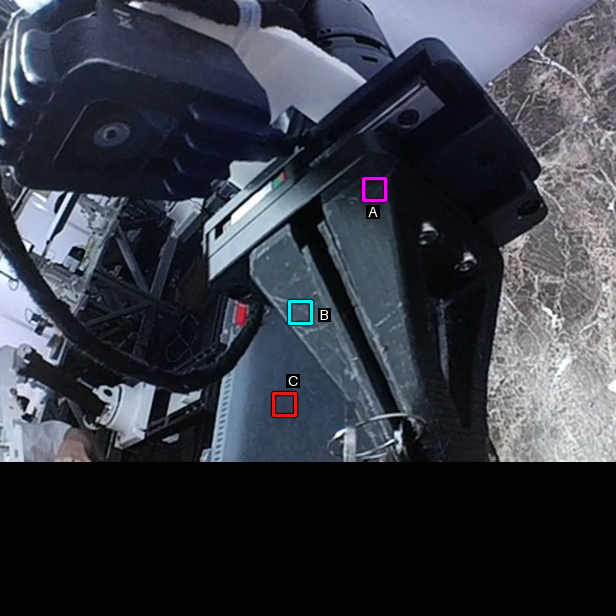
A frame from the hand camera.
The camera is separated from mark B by 0.123 meters.
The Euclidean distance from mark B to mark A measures 0.036 meters.
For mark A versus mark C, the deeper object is mark C.
